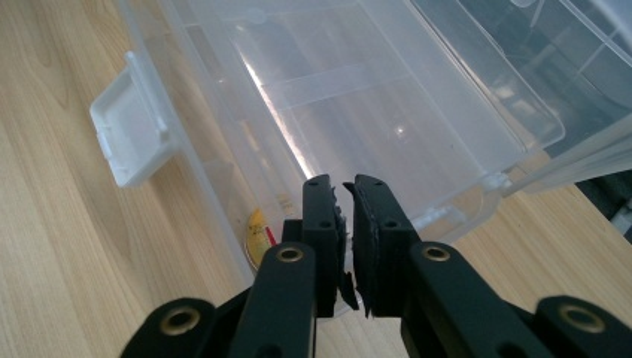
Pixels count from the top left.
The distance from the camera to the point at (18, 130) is 25 cm.
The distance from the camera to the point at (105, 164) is 26 cm.
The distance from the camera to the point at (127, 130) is 21 cm.
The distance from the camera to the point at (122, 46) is 31 cm.
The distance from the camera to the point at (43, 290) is 21 cm.
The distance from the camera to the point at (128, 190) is 25 cm.
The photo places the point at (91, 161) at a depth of 26 cm.
